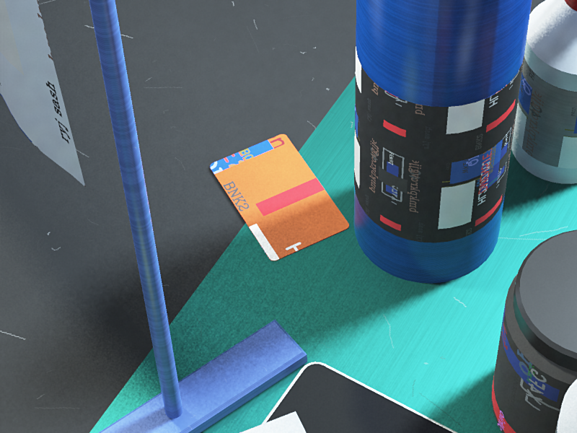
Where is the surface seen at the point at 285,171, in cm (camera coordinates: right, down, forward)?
(-0.2, -2.8, 92.8)

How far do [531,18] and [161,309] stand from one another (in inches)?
11.47

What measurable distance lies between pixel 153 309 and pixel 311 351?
0.149 meters

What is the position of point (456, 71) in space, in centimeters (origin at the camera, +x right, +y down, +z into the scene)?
(8.2, -7.1, 73.2)

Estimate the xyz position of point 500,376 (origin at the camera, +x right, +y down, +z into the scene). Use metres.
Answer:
(0.111, 0.084, 0.780)

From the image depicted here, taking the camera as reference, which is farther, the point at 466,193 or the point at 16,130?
the point at 16,130

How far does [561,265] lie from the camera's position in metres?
0.743

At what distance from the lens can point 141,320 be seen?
0.866 metres

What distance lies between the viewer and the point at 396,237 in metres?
0.848

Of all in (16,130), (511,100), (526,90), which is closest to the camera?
(511,100)

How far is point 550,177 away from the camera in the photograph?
3.003 feet

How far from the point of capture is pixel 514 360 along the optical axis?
0.748 metres

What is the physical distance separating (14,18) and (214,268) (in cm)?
22.5

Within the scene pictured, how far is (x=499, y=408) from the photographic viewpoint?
31.40 inches

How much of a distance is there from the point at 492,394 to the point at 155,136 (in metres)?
0.282

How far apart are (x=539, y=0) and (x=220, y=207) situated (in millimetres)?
275

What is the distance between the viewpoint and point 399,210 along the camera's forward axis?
827 millimetres

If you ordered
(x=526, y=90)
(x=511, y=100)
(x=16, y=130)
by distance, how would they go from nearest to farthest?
1. (x=511, y=100)
2. (x=526, y=90)
3. (x=16, y=130)

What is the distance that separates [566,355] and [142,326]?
0.264 m

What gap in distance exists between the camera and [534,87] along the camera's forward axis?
869 mm

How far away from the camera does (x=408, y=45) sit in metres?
0.724

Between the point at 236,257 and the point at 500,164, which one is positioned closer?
the point at 500,164
